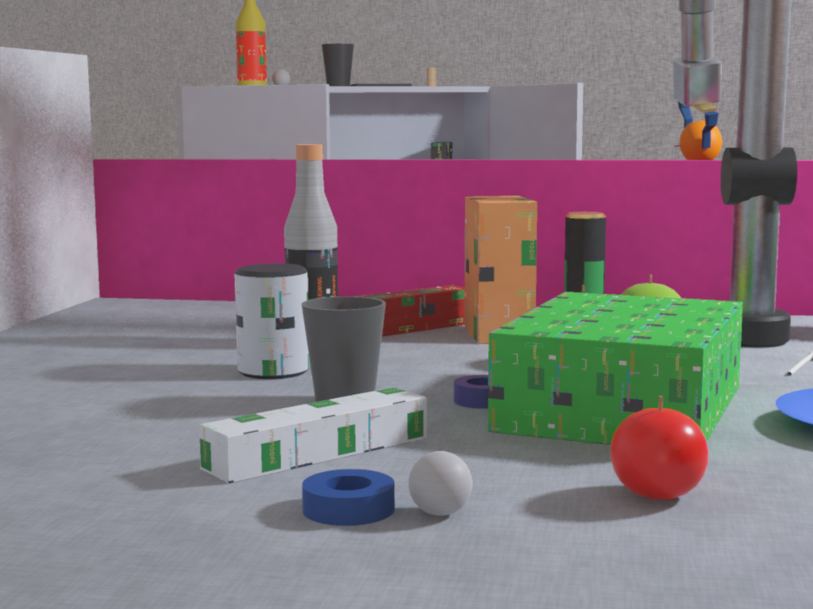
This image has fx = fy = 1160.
[request] How far into the scene is the box located at (310, 434), counting from the camera? Round it.
[reply] Roughly 89 cm.
[request] Give the 3D distance separating the can located at (271, 320) and the box located at (310, 434). Round it.
[reply] Roughly 30 cm.
[request] Could you estimate how far the ball located at (440, 483) is from the camera? Round it.
[reply] Roughly 76 cm.
[request] distance from camera to the can located at (271, 320)? Round it.
[reply] Roughly 116 cm.
[request] Which is closer: the surface at (277, 225), the surface at (301, 219)?
[reply] The surface at (301, 219).
[request] At what distance from the camera does the surface at (666, 605) appear? Round it.
[reply] Roughly 64 cm.
